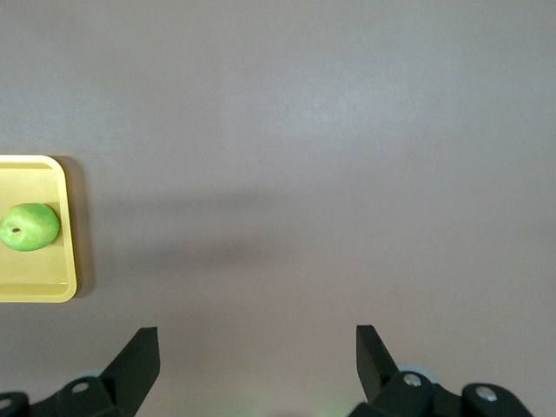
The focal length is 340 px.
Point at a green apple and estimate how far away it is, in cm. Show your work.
Location: (29, 226)
Edges: (29, 203), (29, 250)
Apparent size = 250 − 203 = 47 px
True size ≈ 7.8 cm
Depth = focal length × true size ÷ apparent size = 340 × 7.8 ÷ 47 = 56.4 cm
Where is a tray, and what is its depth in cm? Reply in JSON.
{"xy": [39, 275], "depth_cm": 62.0}
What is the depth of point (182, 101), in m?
0.56
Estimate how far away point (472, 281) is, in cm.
60.6
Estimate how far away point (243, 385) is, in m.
0.66
